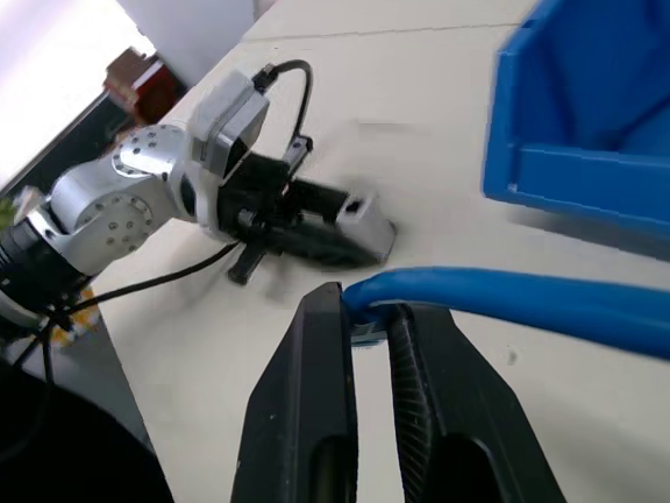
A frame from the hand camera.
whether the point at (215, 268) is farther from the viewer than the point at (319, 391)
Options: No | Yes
Yes
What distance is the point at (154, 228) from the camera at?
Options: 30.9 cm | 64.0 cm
30.9 cm
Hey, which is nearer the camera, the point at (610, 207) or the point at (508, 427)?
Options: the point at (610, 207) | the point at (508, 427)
the point at (508, 427)
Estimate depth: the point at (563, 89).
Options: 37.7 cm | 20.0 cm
20.0 cm
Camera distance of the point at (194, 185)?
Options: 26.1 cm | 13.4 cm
26.1 cm
